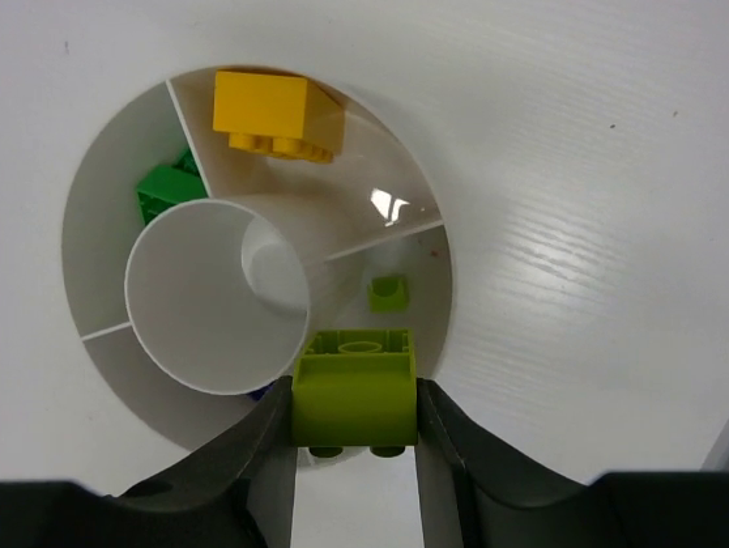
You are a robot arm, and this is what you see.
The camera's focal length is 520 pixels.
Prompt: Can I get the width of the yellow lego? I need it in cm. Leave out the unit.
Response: 2.6

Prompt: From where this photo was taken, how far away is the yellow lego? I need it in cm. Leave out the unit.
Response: 16.8

